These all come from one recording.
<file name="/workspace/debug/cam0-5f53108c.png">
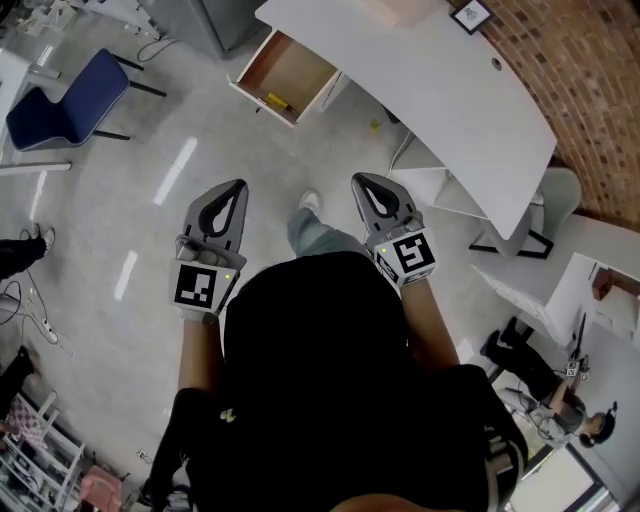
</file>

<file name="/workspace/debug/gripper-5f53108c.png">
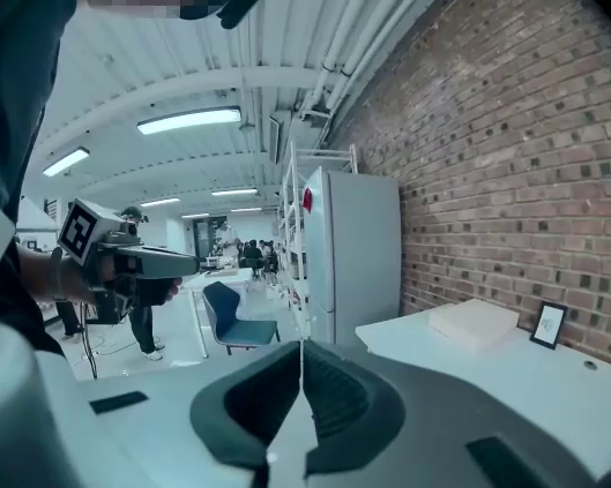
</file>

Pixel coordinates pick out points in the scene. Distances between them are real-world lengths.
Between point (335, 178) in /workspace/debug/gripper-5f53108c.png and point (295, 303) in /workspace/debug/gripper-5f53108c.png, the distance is 192.0 cm.
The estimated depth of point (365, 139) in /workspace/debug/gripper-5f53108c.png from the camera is 145.7 cm.
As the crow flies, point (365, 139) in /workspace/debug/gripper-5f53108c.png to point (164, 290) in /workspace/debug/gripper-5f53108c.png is 179.4 cm.
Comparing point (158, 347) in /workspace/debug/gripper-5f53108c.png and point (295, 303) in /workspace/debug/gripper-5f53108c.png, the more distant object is point (295, 303) in /workspace/debug/gripper-5f53108c.png.
